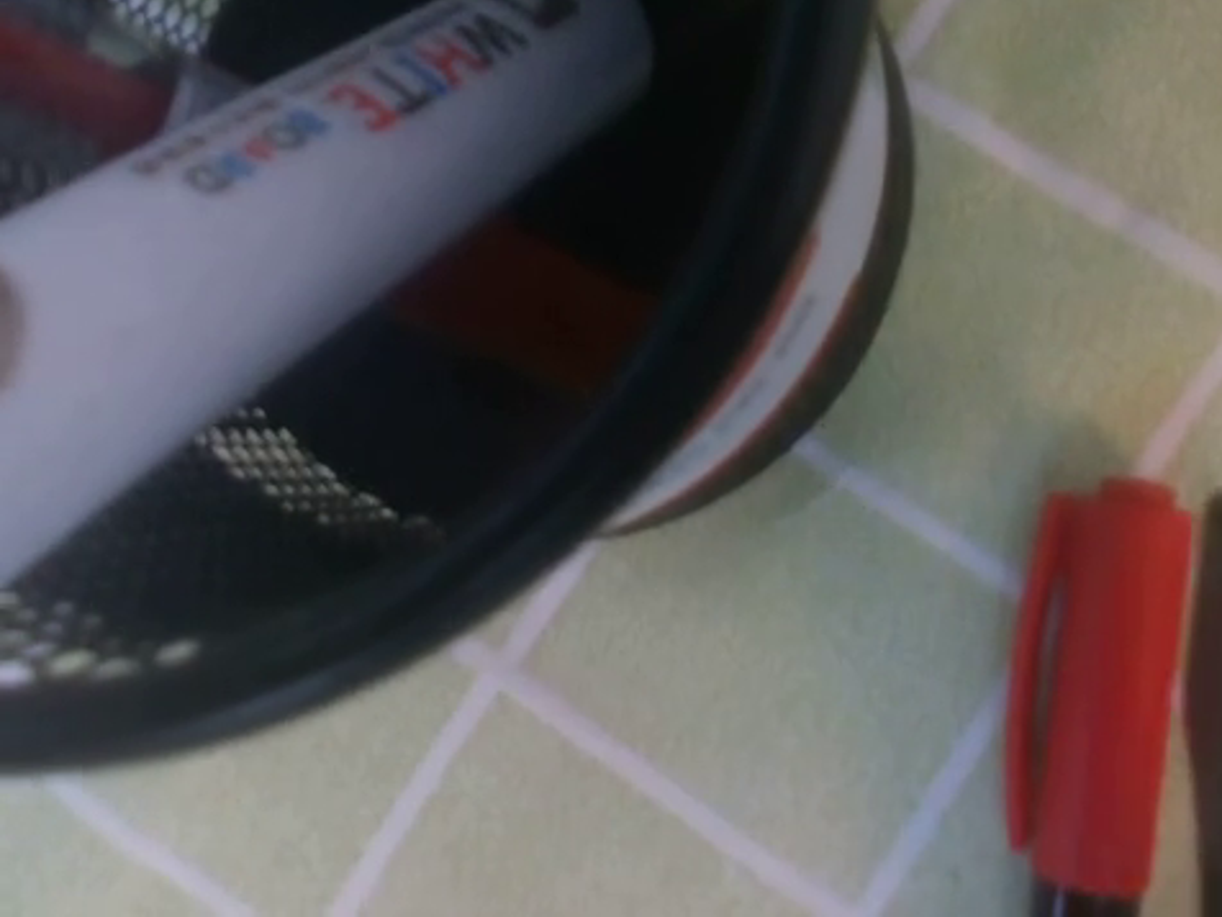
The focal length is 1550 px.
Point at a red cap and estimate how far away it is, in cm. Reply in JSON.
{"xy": [1105, 661], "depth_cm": 16.0}
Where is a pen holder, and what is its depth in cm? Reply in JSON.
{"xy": [827, 70], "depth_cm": 8.2}
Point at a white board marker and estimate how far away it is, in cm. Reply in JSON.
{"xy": [337, 253], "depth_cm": 10.2}
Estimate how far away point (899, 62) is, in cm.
17.7
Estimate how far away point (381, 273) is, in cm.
10.8
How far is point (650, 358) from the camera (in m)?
0.081
